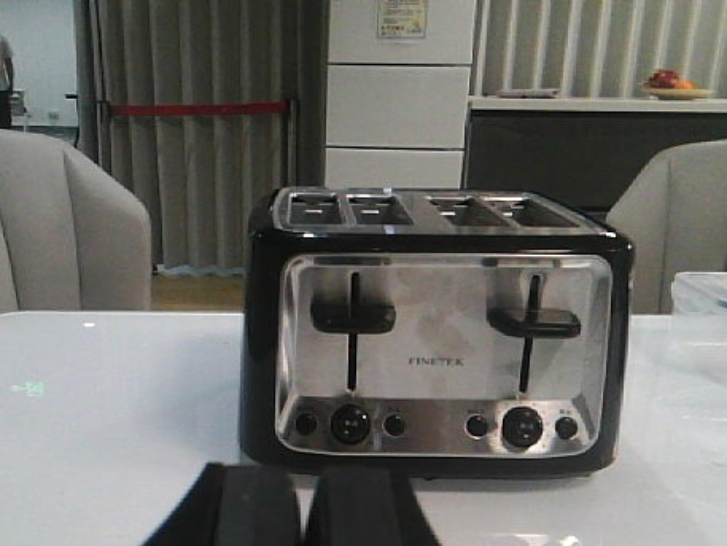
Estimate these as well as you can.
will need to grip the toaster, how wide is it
245 millimeters

